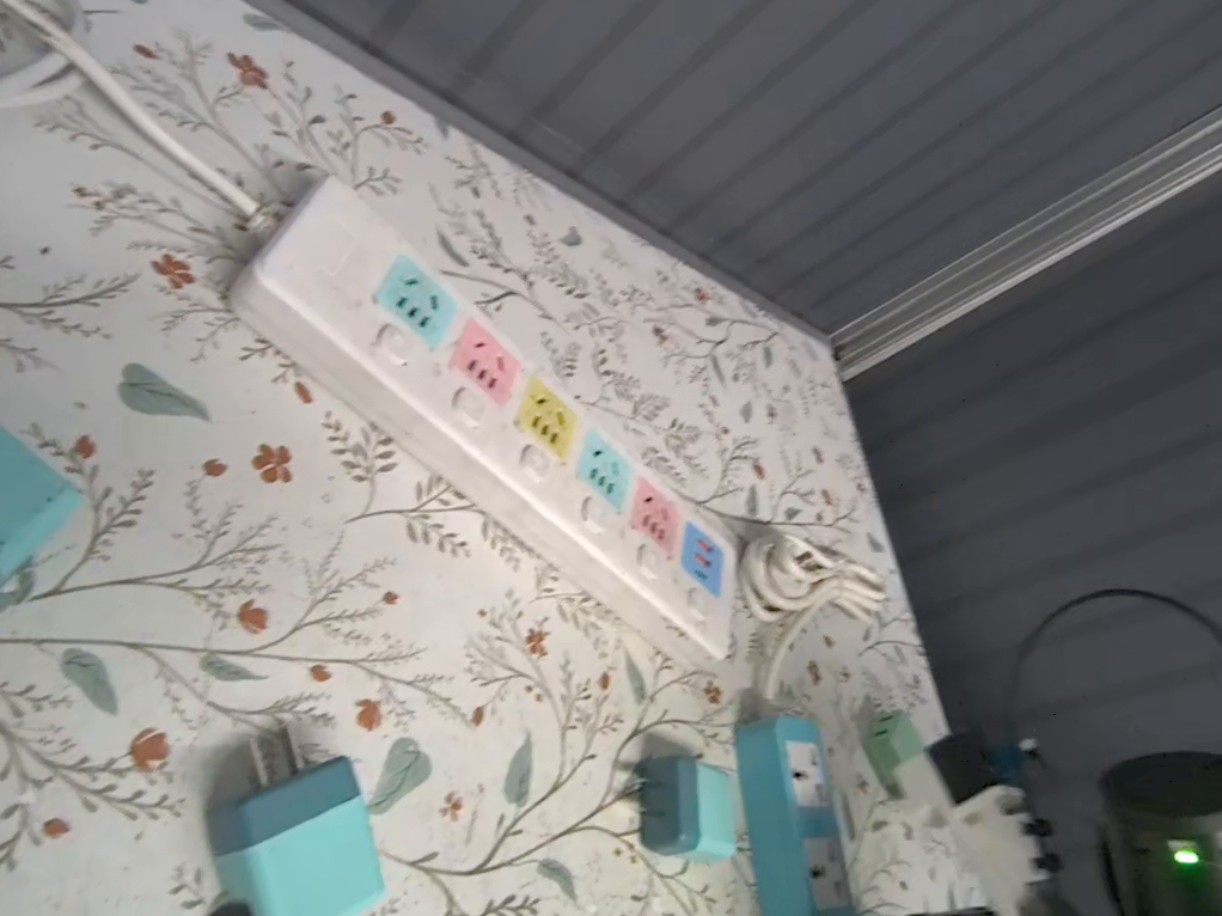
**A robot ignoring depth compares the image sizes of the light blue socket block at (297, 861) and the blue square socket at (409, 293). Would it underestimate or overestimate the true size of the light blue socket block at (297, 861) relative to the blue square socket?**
overestimate

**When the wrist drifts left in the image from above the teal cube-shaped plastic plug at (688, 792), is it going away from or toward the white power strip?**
toward

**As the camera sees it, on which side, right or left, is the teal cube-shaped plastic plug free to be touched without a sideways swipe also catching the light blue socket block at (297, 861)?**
right

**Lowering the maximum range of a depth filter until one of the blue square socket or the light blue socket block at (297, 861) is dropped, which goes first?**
the blue square socket

